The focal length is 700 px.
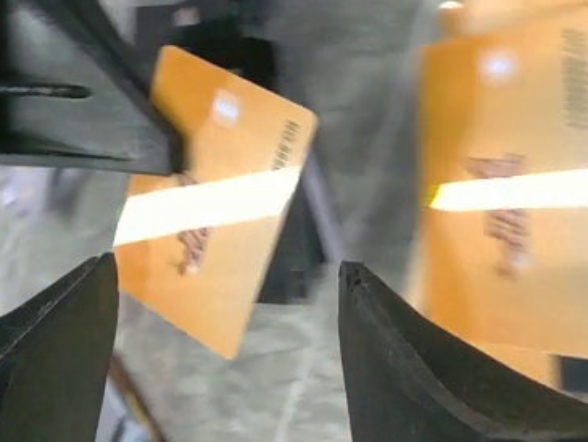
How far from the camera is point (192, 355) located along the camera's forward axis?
31.9cm

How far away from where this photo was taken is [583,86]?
0.173 metres

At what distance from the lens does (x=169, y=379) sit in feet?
1.091

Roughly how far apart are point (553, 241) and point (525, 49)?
50 millimetres

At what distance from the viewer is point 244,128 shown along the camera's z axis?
196 mm

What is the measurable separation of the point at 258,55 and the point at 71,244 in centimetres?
20.2

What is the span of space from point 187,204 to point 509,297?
3.74 inches

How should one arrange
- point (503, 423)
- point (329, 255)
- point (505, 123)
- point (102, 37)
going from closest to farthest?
point (503, 423), point (505, 123), point (102, 37), point (329, 255)

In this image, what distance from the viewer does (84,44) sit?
0.208 meters

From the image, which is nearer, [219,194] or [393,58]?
[219,194]

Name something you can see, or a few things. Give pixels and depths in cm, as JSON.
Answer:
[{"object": "single orange card", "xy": [216, 213], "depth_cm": 20.6}]

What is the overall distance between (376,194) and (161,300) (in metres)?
0.080

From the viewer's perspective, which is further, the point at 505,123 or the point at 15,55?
the point at 15,55

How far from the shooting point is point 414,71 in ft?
0.744

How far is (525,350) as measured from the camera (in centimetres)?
18.6

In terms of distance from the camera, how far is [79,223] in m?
0.400

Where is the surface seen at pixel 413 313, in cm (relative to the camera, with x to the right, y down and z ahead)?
(1.8, 1.4, 11.1)

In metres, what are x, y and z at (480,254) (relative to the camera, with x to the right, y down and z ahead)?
(0.051, 0.009, 0.195)
